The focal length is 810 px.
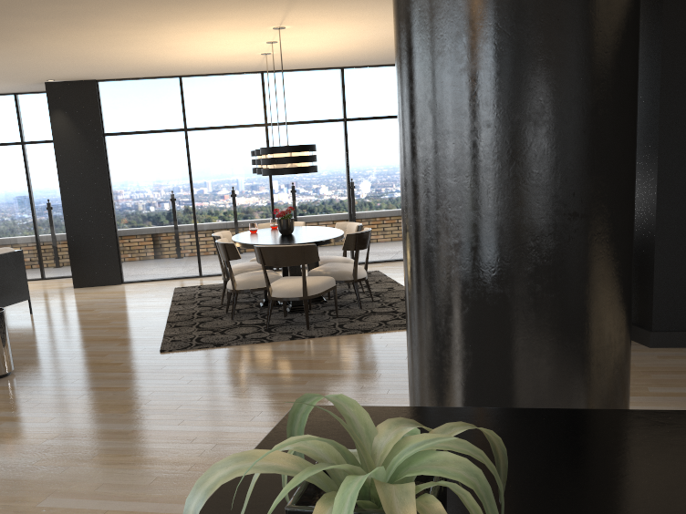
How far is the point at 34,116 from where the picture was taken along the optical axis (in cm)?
1206

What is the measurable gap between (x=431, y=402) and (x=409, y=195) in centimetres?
66

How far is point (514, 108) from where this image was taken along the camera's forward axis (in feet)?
7.85

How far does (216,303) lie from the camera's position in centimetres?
915

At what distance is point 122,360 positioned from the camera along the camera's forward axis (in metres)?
6.70

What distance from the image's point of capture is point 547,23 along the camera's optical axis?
238cm

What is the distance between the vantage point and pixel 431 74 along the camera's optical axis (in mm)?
2419

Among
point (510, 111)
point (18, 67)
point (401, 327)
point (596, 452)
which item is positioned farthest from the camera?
point (18, 67)

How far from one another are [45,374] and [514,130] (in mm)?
5098

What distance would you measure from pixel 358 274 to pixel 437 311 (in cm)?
578

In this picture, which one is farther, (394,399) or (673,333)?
(673,333)

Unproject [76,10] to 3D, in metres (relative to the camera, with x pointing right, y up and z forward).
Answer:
(-2.00, 1.83, 6.25)

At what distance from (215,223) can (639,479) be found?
10.6 metres

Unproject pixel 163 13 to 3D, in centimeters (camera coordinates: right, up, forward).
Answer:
(-142, 191, 661)

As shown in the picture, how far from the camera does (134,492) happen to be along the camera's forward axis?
3870 millimetres

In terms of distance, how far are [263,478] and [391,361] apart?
494cm

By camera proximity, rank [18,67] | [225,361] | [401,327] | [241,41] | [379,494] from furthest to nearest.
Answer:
[18,67] → [241,41] → [401,327] → [225,361] → [379,494]

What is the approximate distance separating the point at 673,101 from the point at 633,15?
357 centimetres

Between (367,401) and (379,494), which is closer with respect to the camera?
(379,494)

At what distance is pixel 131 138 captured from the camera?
1117 cm

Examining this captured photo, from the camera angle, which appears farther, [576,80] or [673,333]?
[673,333]

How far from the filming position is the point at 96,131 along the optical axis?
1097 cm

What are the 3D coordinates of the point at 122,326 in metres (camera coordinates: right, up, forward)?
(-2.26, -0.71, 8.18)
